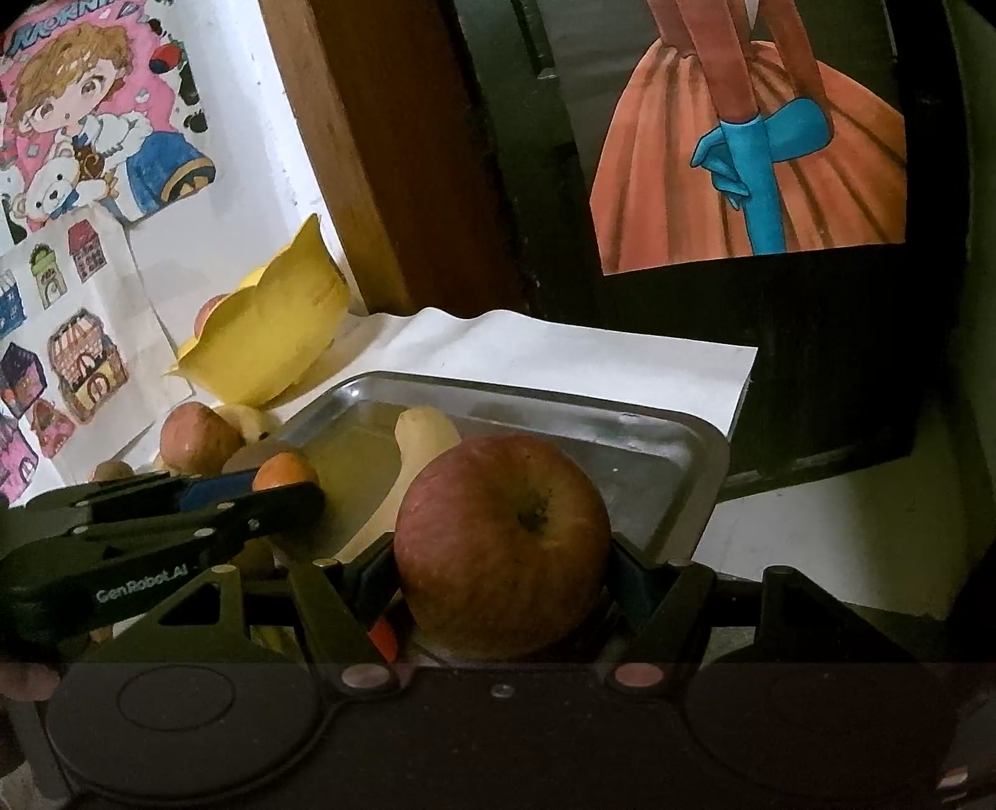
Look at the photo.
Operator: I'm about to grab the large red apple at (503, 535). How wide is it in cm? No need to be exact.
Robot: 6 cm
Operator: Which is at less depth: the tray or the yellow bowl?
Robot: the tray
Operator: Give me the depth of the large red apple at (503, 535). (in cm) No need to be exact.
Robot: 11 cm
